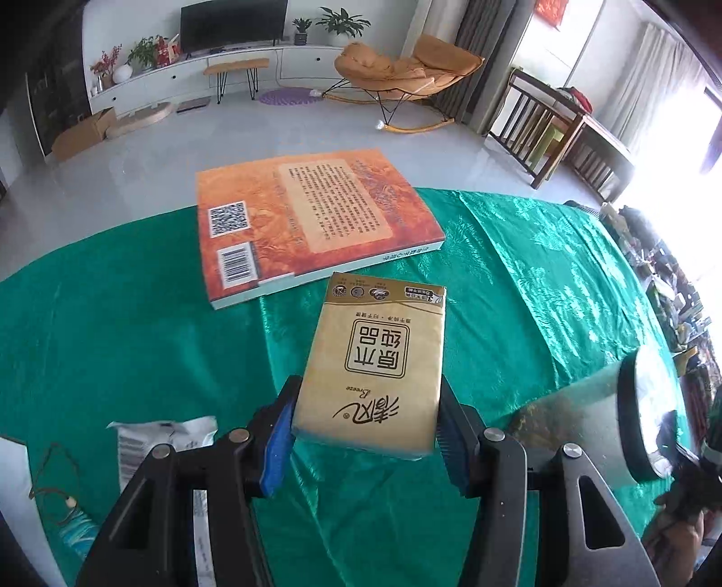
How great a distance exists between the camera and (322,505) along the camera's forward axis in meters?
0.138

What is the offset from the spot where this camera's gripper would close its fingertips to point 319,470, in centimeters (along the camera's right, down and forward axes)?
(-2.8, 6.4, 1.9)

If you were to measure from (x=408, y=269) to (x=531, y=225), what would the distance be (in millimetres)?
235

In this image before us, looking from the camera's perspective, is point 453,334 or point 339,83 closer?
point 453,334

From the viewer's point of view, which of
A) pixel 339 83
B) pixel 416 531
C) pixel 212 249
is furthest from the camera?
pixel 339 83

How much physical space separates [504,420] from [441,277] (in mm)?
135

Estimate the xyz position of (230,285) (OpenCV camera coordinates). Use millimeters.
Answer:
(-94, -17, 177)

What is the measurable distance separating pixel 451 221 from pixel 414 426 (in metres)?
0.249

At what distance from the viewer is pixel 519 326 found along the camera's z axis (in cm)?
23.5

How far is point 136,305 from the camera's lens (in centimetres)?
17.1

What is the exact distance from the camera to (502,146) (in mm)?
1807

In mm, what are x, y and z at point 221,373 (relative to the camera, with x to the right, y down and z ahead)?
(-96, 43, 165)

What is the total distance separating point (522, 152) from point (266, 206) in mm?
2236

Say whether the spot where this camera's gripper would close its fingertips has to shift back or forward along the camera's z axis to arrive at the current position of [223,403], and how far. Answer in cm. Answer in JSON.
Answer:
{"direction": "forward", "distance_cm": 2.6}

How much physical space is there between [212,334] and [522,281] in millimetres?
296

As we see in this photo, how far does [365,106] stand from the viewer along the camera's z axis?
1.634 m

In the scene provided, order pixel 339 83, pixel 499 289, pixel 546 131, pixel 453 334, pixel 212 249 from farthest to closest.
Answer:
pixel 339 83, pixel 546 131, pixel 499 289, pixel 453 334, pixel 212 249

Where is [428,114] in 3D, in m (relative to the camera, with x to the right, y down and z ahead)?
(0.505, -1.567, 1.785)

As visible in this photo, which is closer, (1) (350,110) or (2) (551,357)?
(2) (551,357)

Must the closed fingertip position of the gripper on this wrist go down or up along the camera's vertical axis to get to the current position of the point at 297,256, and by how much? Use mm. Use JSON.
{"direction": "up", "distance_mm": 74}

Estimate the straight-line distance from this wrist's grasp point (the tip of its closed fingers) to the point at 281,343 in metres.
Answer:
0.079

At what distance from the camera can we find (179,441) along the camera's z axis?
123 millimetres

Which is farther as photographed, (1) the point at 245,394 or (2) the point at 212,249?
(2) the point at 212,249

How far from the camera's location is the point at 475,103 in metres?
1.696

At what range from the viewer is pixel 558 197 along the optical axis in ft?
5.255

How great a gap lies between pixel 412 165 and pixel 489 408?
4.612ft

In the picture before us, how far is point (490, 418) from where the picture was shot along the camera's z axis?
0.186 m
